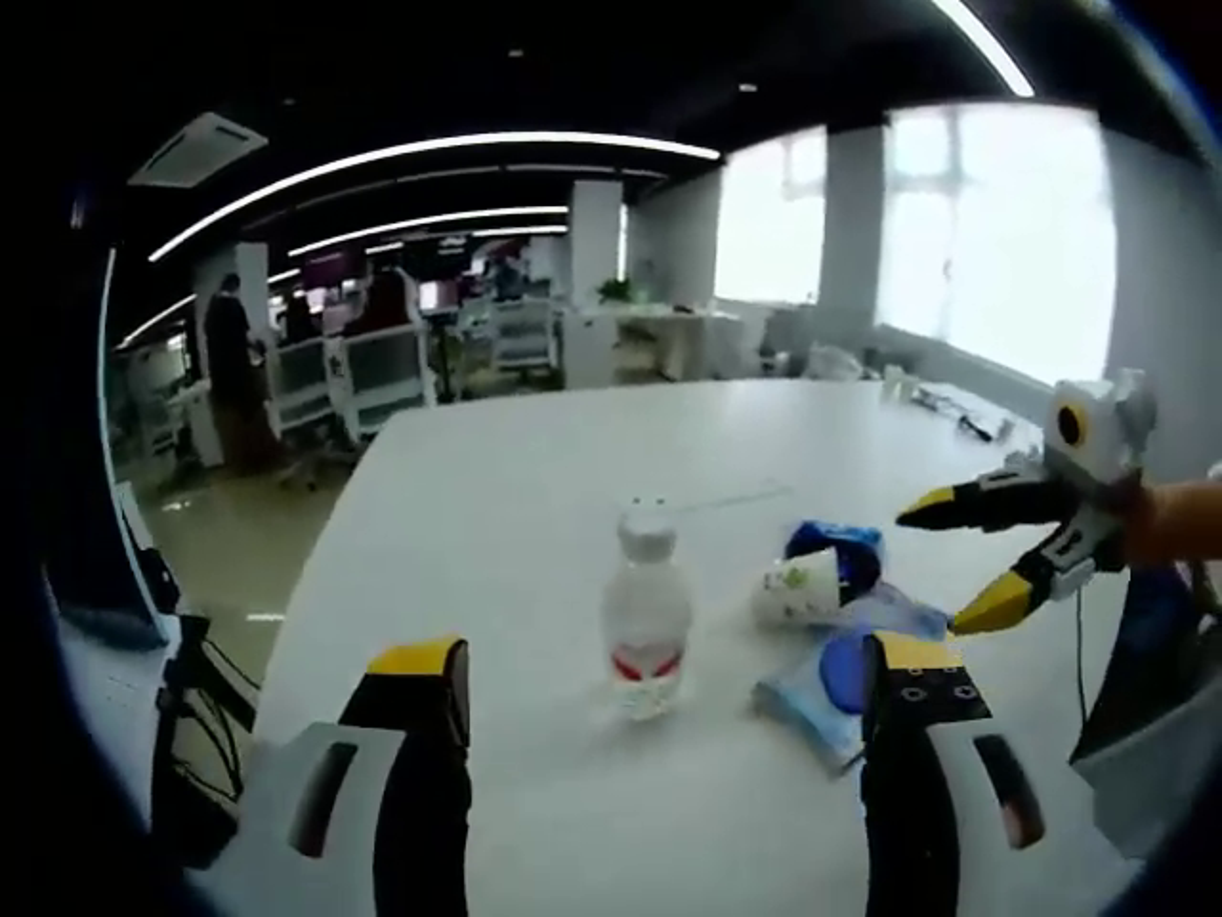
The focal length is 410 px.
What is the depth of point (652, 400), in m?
0.995
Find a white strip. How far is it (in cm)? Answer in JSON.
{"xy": [510, 134], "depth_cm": 270.8}
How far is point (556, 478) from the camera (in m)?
0.617
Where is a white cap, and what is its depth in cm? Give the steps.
Position in the image: (646, 526)
Opposite edges: (617, 533), (674, 533)
Apparent size = 674 − 617 = 57 px
Actual size ≈ 3.0 cm
Depth = focal length × actual size / apparent size = 410 × 3.0 / 57 = 21.6 cm
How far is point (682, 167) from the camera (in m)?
4.228
